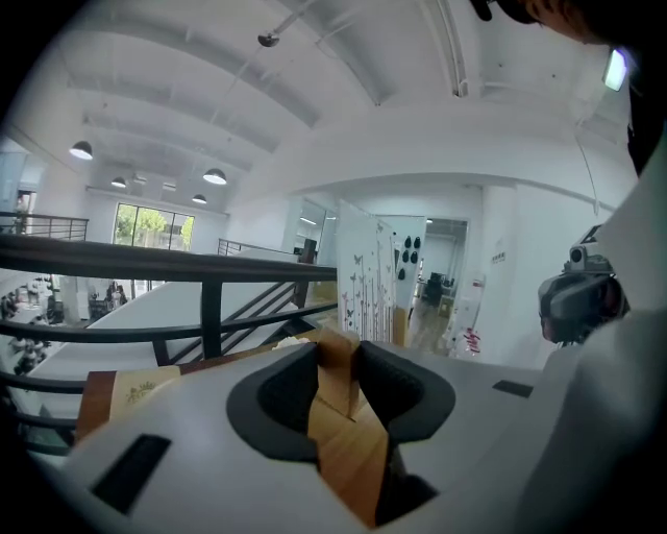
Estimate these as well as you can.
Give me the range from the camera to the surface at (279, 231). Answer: It's 321.7 cm away.
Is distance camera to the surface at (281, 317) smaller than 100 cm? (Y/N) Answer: Y
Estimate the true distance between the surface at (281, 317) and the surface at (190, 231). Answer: The distance is about 638.7 cm.
